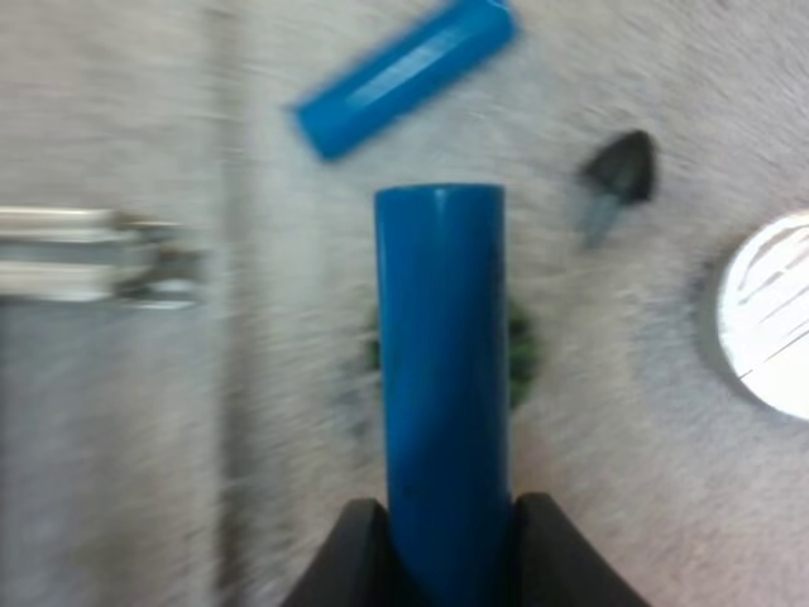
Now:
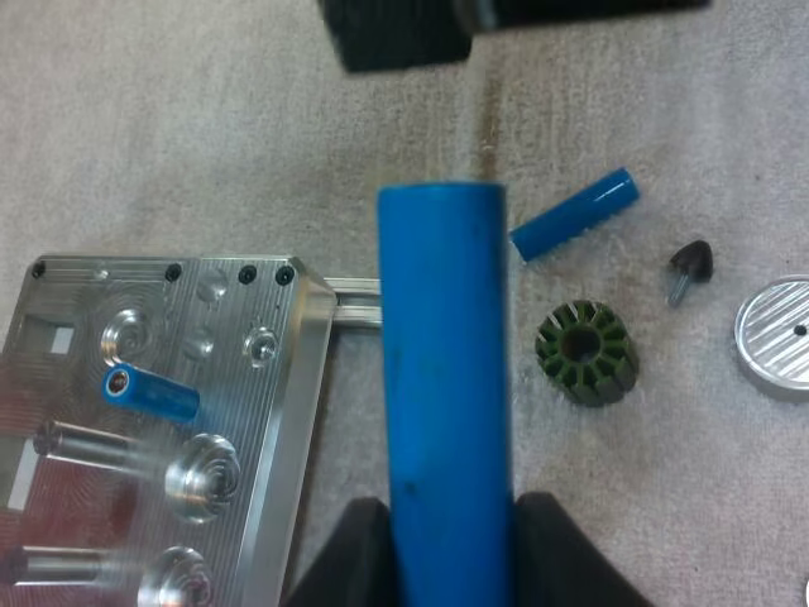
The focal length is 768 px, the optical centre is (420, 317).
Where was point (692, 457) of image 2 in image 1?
[629, 507]
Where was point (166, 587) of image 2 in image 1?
out of view
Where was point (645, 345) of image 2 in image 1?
[543, 318]
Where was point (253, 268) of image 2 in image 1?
out of view
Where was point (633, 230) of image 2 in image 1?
[511, 102]
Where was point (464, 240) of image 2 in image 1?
moved
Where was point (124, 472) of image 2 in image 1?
out of view
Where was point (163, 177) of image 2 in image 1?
out of view
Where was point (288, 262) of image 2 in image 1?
out of view
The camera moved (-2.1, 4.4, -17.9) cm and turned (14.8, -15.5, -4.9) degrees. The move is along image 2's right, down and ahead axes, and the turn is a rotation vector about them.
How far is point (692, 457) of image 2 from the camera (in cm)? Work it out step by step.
Match in image 1: (629, 507)
Lens distortion: small
Without the rotation = (629, 507) rotated by (-14.8, 15.5, 4.9) degrees = (888, 814)
Shift in y = 814 - 457 = 357 px
Pixels from centre = 814 - 317 = 497 px
Depth = (focal length · move down - pixels from centre · move ahead) / shift = (768 · 4.4 - 497 · (-17.9)) / 357 = (3379.2 - (-8896.3)) / 357 = 12275.5 / 357 = 34.4 cm
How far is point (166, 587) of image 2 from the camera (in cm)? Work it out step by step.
Match in image 1: out of view, so can't triangulate
Depth by eye ≈ 35.3 cm
